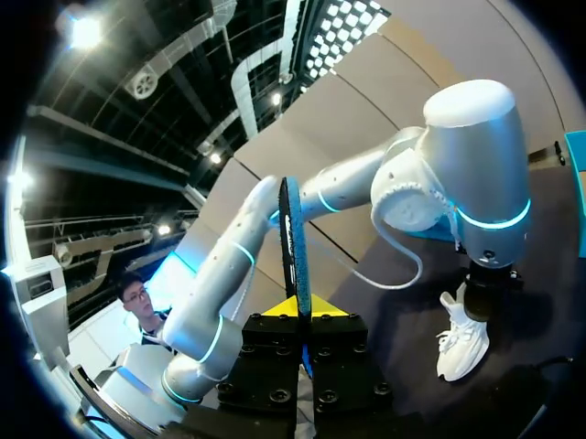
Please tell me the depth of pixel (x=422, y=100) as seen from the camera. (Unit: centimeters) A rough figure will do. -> 152
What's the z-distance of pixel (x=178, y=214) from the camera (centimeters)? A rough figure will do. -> 603
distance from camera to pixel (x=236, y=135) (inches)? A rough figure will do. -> 227
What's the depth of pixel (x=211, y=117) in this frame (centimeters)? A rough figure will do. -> 484
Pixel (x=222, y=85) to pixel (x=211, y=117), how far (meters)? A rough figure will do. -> 1.18
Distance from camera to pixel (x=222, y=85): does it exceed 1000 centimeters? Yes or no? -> no
